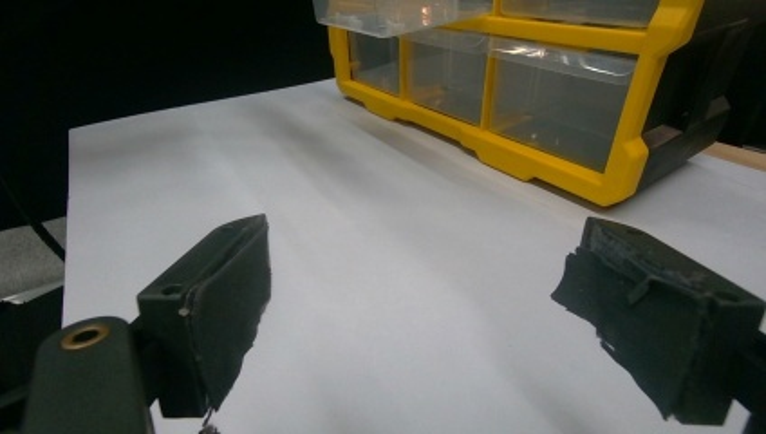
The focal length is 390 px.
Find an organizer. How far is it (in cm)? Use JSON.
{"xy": [569, 85], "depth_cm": 27.8}
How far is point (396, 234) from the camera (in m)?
0.277
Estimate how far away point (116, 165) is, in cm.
40.2
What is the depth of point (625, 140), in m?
0.250
